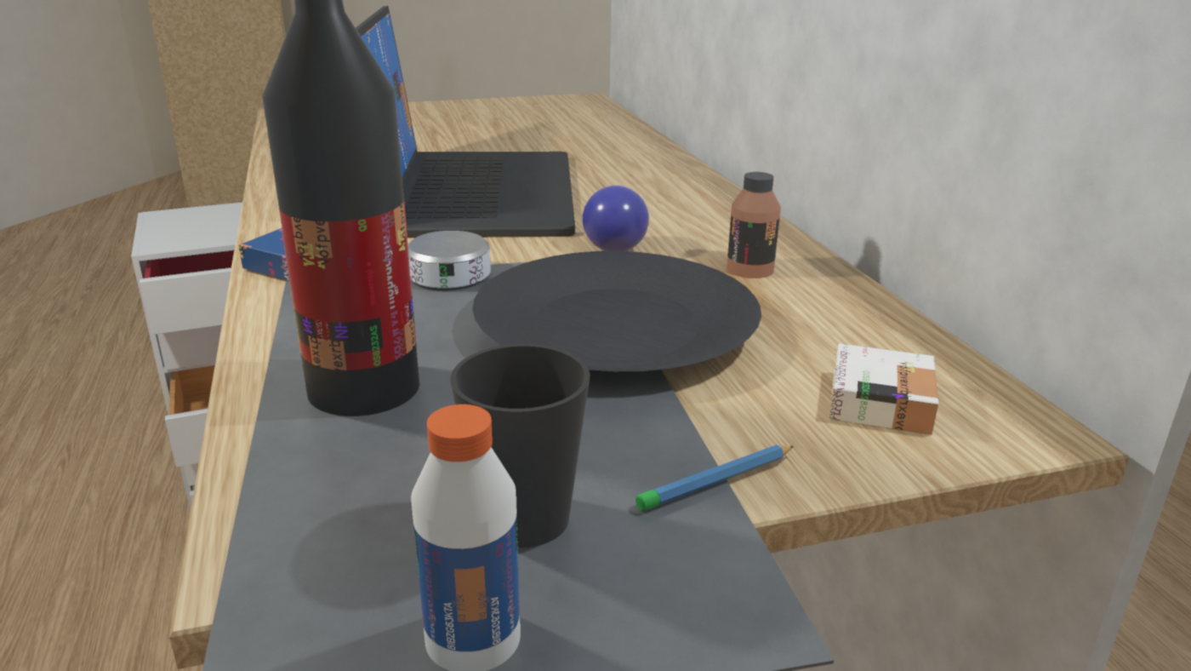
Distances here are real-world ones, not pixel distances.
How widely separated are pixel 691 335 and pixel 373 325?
28.8 centimetres

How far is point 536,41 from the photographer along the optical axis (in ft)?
10.46

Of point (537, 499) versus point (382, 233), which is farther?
point (382, 233)

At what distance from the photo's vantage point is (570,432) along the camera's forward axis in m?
0.52

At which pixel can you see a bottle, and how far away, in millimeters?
[466,544], 427 millimeters

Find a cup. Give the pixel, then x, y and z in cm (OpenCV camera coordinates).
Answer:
(531, 432), at (-3.6, 5.4, 50.4)

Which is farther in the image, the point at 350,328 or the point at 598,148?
the point at 598,148

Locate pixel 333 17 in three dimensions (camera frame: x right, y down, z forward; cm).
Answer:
(-17.1, -20.6, 58.7)

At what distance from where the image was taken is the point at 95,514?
180.9 centimetres

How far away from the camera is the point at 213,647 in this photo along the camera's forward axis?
1.565ft

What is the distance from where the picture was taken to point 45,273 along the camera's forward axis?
2908mm

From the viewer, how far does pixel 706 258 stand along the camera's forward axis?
0.99 m

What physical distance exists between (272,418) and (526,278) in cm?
29.4

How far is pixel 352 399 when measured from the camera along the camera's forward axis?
0.68 m

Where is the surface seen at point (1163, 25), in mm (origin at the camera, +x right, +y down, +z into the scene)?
(382, -208, 607)

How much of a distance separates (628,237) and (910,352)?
320 mm

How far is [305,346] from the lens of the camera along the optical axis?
67.3 cm

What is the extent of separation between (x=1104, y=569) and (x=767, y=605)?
14.40 inches
